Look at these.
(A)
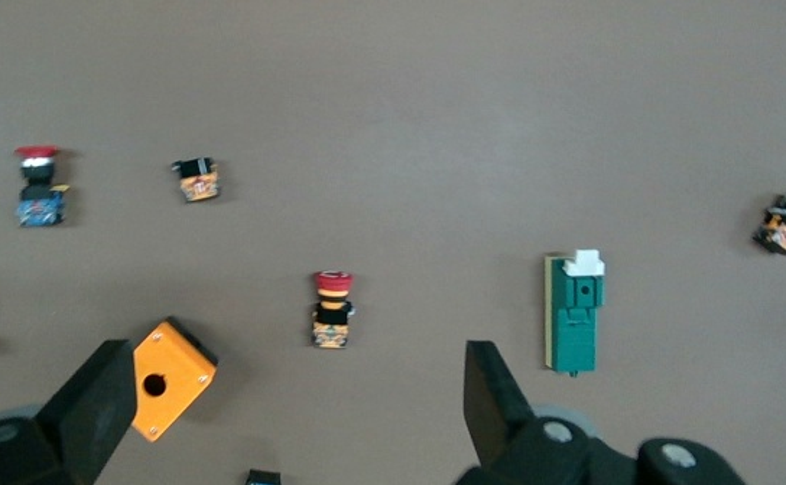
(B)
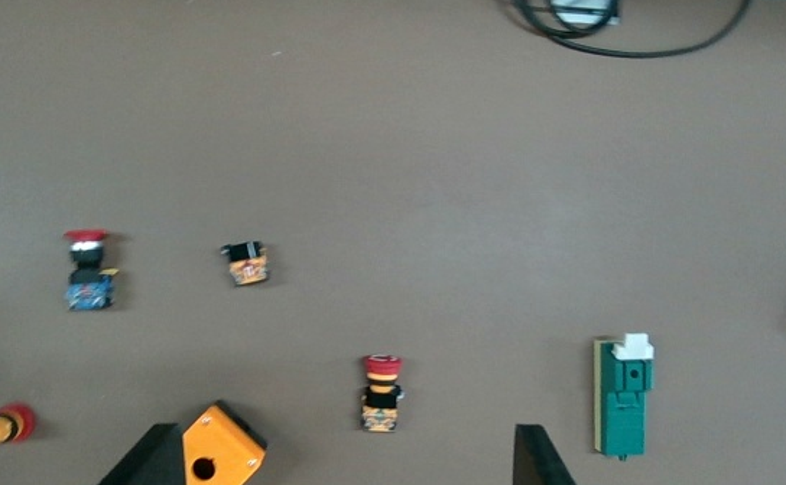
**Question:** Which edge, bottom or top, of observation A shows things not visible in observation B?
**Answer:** bottom

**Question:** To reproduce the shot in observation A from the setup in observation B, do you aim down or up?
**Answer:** down

